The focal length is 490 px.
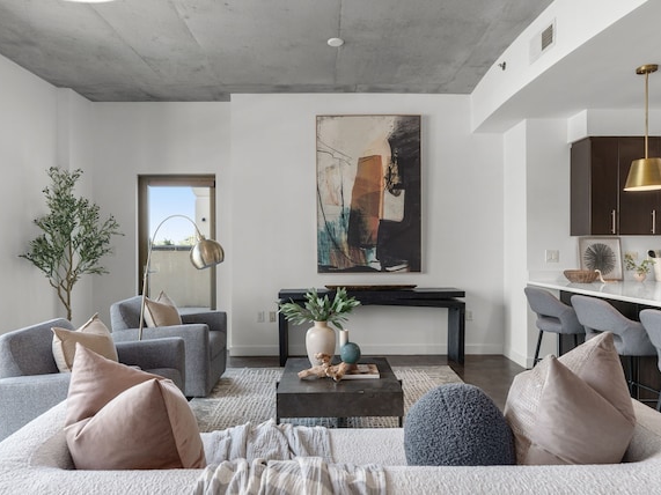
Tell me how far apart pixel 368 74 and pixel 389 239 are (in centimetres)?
173

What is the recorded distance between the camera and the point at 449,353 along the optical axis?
526 centimetres

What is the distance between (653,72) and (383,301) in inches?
116

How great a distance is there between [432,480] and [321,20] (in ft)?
11.3

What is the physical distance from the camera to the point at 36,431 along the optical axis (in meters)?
1.29

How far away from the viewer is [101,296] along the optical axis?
576 cm

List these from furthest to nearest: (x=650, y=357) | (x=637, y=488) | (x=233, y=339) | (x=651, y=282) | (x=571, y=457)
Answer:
1. (x=233, y=339)
2. (x=651, y=282)
3. (x=650, y=357)
4. (x=571, y=457)
5. (x=637, y=488)

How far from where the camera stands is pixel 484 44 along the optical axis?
408 cm

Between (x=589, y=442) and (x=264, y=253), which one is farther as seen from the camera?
(x=264, y=253)

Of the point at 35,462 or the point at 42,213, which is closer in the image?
the point at 35,462

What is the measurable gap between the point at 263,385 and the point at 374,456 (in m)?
2.72

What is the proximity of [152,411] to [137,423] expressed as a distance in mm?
45

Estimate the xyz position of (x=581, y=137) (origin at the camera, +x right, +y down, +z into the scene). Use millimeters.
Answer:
(2389, -1051, 4627)

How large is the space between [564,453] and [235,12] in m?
3.47

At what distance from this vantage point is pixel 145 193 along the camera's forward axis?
228 inches

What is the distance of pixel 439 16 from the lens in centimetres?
358

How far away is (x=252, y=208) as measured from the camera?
5424mm

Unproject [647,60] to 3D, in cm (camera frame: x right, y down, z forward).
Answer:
(217, -128, 332)

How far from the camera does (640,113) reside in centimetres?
460

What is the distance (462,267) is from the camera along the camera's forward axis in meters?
5.43

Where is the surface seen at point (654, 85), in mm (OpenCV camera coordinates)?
(2580, -1295, 3867)

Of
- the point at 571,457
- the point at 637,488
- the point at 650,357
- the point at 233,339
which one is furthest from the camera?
the point at 233,339

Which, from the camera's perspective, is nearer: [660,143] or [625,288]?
[625,288]
